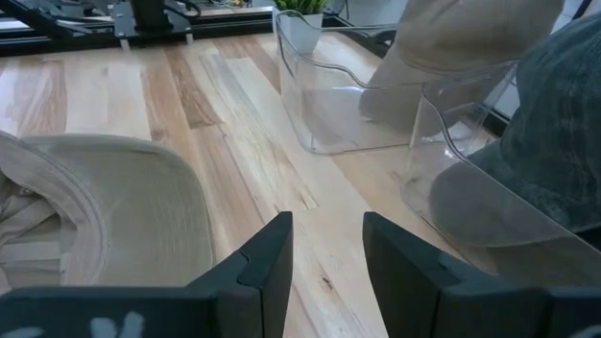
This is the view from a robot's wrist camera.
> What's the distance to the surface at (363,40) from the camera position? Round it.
61 cm
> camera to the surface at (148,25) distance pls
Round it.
54 cm
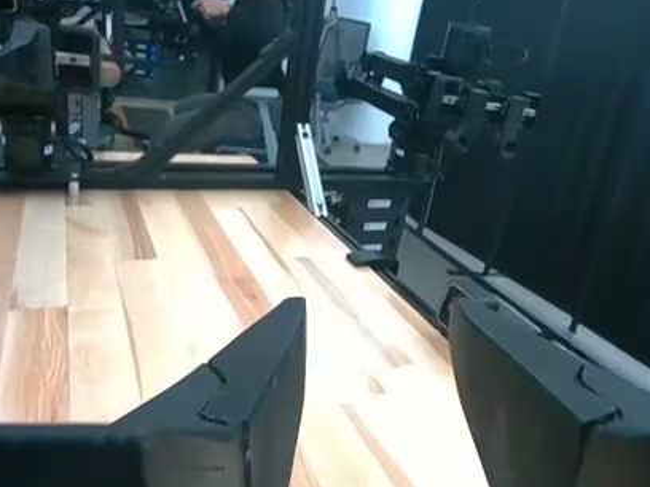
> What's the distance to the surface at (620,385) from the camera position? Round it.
7 cm
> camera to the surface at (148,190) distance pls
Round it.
74 cm
